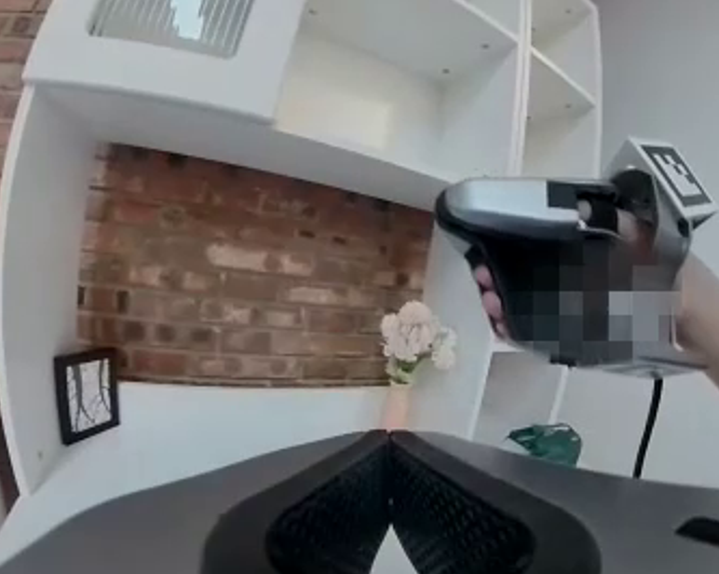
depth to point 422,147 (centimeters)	70.8
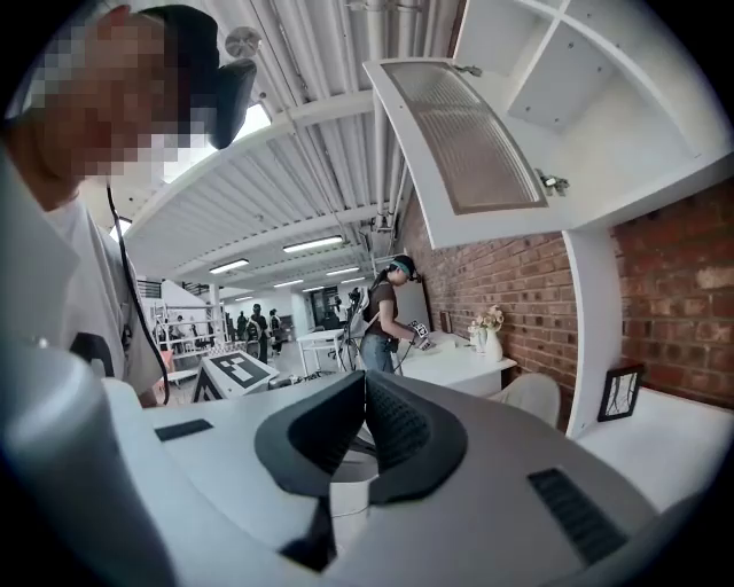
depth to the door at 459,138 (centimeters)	24.2
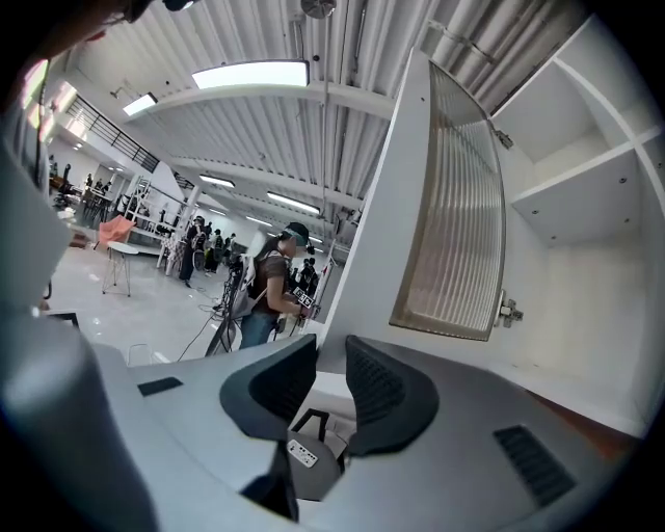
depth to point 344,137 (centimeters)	161.6
